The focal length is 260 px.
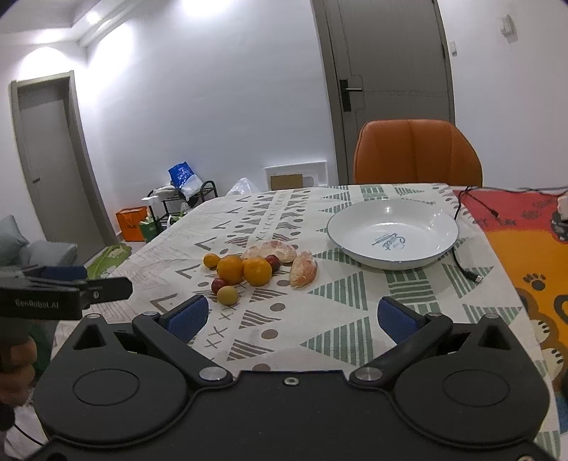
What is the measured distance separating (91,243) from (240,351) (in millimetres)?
2886

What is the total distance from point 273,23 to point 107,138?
194.8 centimetres

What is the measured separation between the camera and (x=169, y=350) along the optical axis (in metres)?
0.063

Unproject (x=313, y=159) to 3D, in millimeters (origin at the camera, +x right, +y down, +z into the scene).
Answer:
(157, -539, 1851)

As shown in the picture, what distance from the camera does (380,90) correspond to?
1520 millimetres

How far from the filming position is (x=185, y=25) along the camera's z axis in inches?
58.82

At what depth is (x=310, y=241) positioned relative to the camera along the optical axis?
0.445 m

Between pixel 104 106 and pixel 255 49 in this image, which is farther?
pixel 104 106

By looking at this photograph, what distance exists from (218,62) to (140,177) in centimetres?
132.3

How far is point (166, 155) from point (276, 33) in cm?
136.3

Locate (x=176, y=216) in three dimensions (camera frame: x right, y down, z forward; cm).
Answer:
(-89.6, -13.7, 193.4)

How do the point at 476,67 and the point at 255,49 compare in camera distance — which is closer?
the point at 476,67

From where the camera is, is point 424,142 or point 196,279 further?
point 424,142

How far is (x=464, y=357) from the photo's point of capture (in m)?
0.055

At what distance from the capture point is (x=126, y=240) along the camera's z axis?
246.5 centimetres

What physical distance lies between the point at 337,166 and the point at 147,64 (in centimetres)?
186.3

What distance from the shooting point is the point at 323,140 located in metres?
1.776

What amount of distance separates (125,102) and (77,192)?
1.056m

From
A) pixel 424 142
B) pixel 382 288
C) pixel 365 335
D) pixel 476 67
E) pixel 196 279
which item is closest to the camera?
pixel 365 335

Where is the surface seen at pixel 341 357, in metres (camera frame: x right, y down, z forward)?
(0.048, 0.118, 0.233)

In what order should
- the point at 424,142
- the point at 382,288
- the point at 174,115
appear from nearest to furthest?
the point at 382,288 < the point at 424,142 < the point at 174,115

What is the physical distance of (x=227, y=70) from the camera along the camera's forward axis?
1.650 meters

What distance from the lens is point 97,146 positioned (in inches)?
83.70
